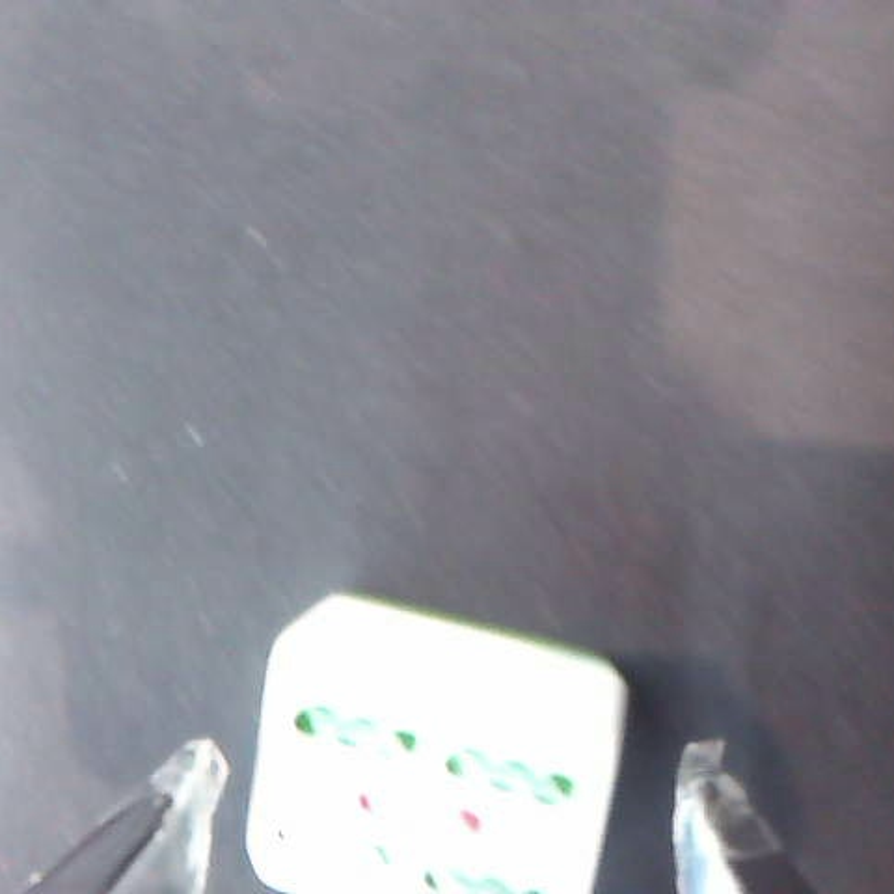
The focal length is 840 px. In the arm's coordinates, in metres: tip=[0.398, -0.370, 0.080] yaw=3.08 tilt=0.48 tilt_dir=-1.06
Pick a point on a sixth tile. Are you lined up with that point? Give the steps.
Sixth tile: at (438, 755)
Going straight down, the gripper lands at: (474, 739)
Error right in the picture ≈ -0.005 m
Error up in the picture ≈ -0.002 m
Picture right, in the arm's axes = (cos(yaw), sin(yaw)) = (cos(3.08), sin(3.08)) = (-0.998, 0.062)
Picture up, in the arm's axes = (-sin(yaw), cos(yaw)) = (-0.062, -0.998)
Move = error right * picture right + error up * picture up = -0.005 * (-0.998, 0.062) + (-0.002) * (-0.062, -0.998) = (0.005, 0.002) m
Goal = tip + move = (0.398, -0.370) + (0.005, 0.002) = (0.403, -0.368) m
Length of the move = sqrt(0.005^2 + 0.002^2) = 0.005 m
Lined up (within 0.02 m)? 0.005 < 0.02, so yes
